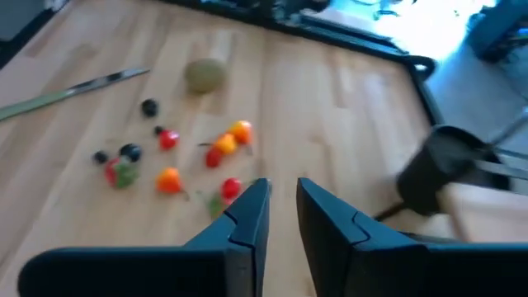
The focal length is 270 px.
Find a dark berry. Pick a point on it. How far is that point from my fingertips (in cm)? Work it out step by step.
Where the fingertips would meet: pixel (288, 192), depth ≈ 10.9 cm
Dark berry: pixel (130, 149), depth ≈ 32.8 cm
Ahead = object depth - fingertip depth = 32.8 - 10.9 = 21.9 cm
Right of the fingertips ≈ -17.1 cm
Down from the fingertips ≈ -1.5 cm
Total distance = √(ahead² + right² + down²) = √(21.9² + (-17.1)² + (-1.5)²) = 27.8 cm
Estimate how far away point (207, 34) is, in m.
0.532
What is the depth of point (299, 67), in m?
0.543
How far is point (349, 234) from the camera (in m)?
0.062
